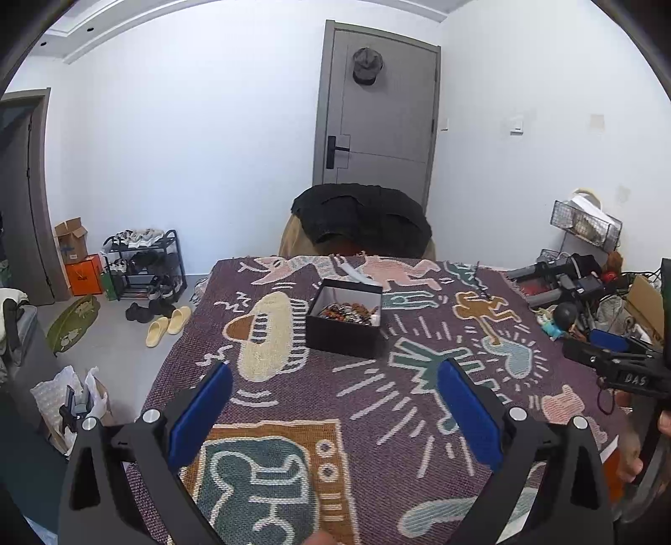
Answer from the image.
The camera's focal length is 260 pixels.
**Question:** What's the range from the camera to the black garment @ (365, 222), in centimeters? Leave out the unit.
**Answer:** 81.9

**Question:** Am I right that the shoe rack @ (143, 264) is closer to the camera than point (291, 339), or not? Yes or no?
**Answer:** no

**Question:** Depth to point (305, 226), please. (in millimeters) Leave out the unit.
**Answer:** 743

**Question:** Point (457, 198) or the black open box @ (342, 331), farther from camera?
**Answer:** point (457, 198)

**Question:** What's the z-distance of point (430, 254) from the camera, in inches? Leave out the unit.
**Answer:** 33.6

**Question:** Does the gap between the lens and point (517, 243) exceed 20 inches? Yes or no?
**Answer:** yes

